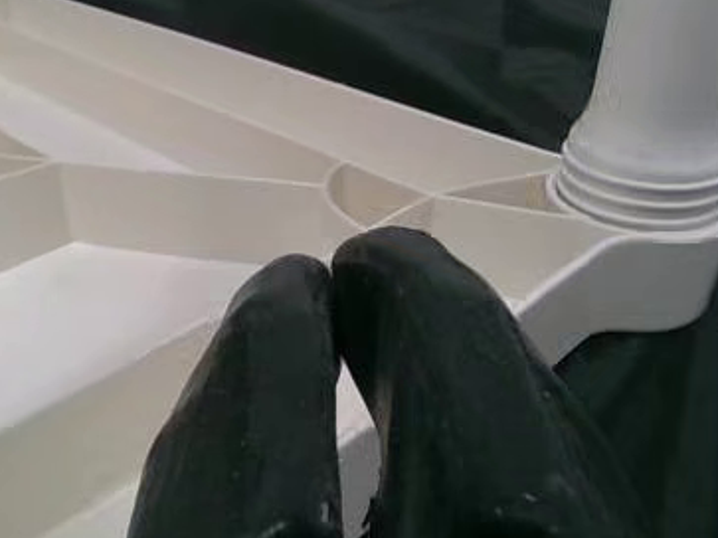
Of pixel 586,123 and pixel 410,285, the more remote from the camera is pixel 586,123.
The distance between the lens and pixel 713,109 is 23 cm.
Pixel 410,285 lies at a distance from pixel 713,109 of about 18 cm.
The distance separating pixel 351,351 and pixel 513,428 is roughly 3 cm.
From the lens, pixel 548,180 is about 26 cm away.
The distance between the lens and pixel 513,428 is 6 cm.
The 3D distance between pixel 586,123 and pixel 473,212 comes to 4 cm.
